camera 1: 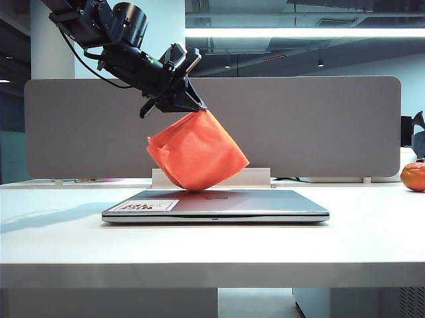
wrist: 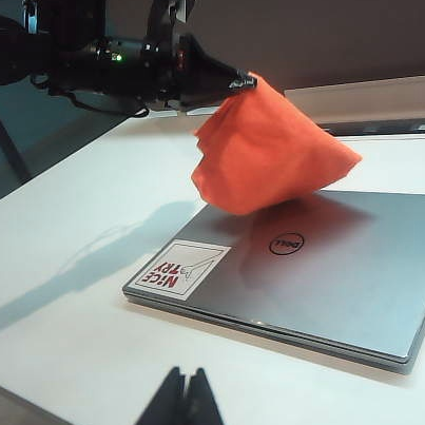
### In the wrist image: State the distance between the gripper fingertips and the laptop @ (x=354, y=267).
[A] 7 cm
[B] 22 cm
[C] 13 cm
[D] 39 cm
[D] 39 cm

